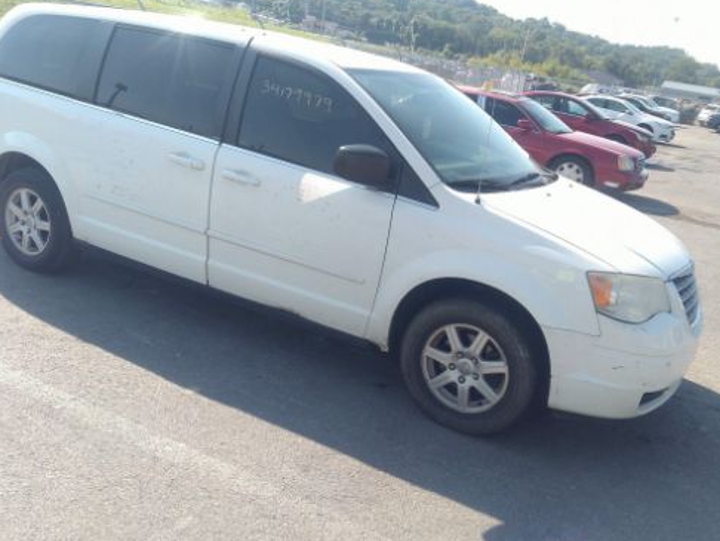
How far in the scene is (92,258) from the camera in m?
6.05

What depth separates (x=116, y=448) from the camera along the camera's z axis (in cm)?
358

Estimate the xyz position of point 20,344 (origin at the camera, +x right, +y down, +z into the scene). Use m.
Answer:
(-1.96, 0.43, 4.50)

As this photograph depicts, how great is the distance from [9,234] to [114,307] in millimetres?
1085

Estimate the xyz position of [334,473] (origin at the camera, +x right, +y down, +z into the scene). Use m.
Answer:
(-0.12, 0.94, 3.57)

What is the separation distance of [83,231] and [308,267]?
1.85 meters

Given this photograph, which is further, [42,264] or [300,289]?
[42,264]

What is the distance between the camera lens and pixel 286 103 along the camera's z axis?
14.7 ft

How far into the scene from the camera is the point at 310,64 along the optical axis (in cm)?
446

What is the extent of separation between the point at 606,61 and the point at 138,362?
75971 mm

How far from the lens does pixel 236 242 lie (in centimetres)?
454

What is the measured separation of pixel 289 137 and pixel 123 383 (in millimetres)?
1652

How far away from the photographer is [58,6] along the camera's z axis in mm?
5519

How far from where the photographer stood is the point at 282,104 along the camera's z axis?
4.49m

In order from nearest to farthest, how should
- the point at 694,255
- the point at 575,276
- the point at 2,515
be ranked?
the point at 2,515, the point at 575,276, the point at 694,255

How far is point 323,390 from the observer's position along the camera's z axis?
439cm

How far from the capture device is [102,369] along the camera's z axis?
4.32 meters

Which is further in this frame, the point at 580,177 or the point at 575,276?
the point at 580,177

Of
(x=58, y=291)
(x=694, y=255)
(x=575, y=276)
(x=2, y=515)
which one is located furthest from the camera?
(x=694, y=255)

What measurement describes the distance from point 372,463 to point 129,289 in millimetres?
2640

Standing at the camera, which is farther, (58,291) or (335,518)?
(58,291)

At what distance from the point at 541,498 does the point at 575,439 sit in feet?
2.37

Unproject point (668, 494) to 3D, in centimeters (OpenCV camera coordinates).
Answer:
(154, 111, 374)
